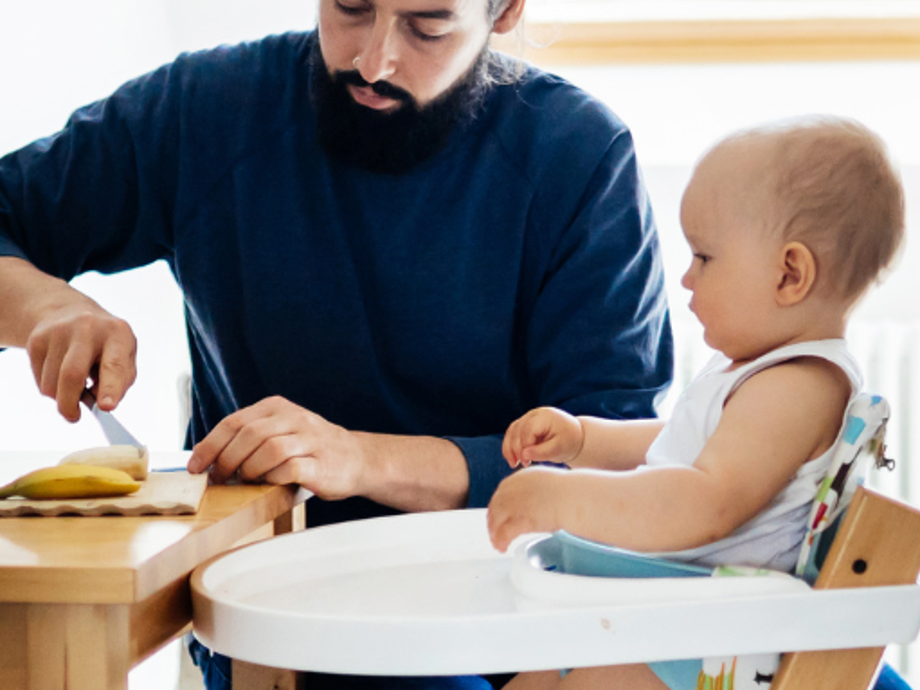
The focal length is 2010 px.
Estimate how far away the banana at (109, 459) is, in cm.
164.3
